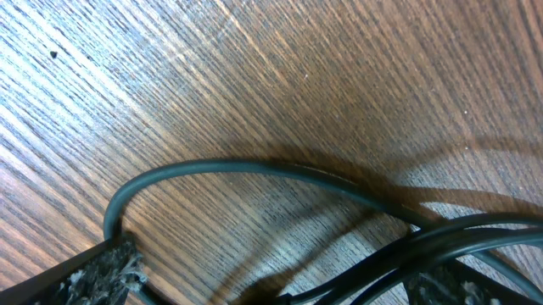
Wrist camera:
(1) Give me the direct distance from the point at (305,23) to the point at (486,283).
1) 4.4 cm
2) 22.5 cm
3) 13.1 cm
4) 7.6 cm
Solution: 4) 7.6 cm
(2) Give me the direct distance from the point at (32,202) to the point at (25,47).
1) 5.0 cm
2) 10.5 cm
Solution: 1) 5.0 cm
(3) Give me the direct distance from the point at (398,204) to the point at (110,232).
1) 4.8 cm
2) 19.8 cm
3) 40.3 cm
4) 9.7 cm
Solution: 4) 9.7 cm
(4) is the point at (298,161) closer than 20 cm to the camera
1) Yes
2) No
Solution: 1) Yes
(5) The point at (305,23) — depth?
1) 3.5 cm
2) 6.9 cm
Solution: 2) 6.9 cm
(6) Which sits closer to the camera, the point at (486,283) or the point at (398,204), in this frame?
1) the point at (398,204)
2) the point at (486,283)
Solution: 2) the point at (486,283)
(7) Camera distance of the point at (25,47)?
1) 7.1 cm
2) 14.6 cm
3) 1.7 cm
4) 3.5 cm
Solution: 1) 7.1 cm
(8) Need depth of the point at (110,232) from the camera.
1) 15.0 cm
2) 5.9 cm
3) 9.4 cm
Solution: 3) 9.4 cm
